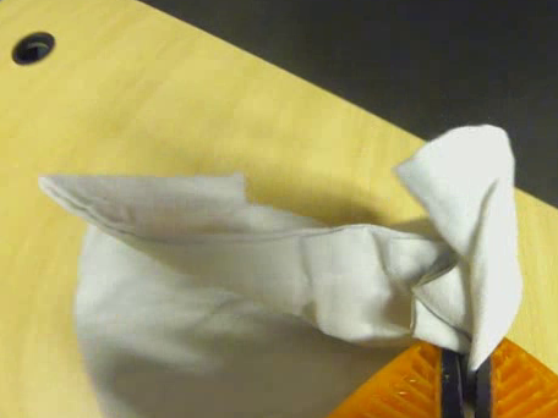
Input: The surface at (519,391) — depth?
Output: 83 millimetres.
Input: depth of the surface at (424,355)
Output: 112 millimetres.
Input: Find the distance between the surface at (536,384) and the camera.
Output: 83 millimetres.
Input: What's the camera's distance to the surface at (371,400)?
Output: 94 millimetres.
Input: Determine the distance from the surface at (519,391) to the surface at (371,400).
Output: 41 millimetres.
